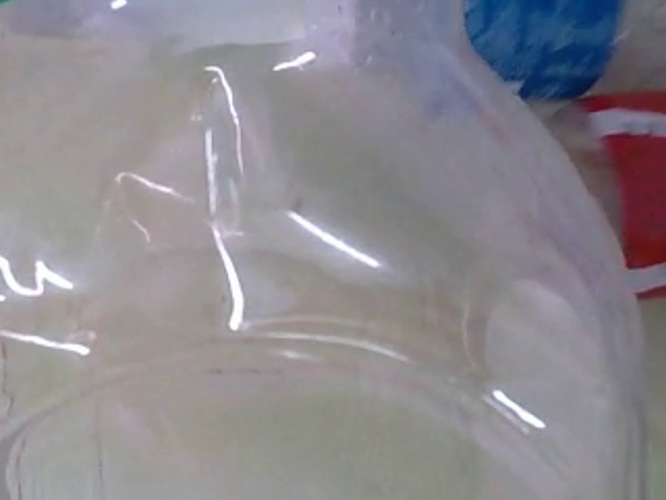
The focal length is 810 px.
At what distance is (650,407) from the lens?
0.275 meters

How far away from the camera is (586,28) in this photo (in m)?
0.225

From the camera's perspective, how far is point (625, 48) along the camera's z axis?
0.234 m

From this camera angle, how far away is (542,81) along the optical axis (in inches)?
9.19

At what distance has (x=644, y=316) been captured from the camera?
0.278m

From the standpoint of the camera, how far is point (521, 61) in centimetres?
22.8

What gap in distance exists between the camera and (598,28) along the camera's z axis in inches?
8.87
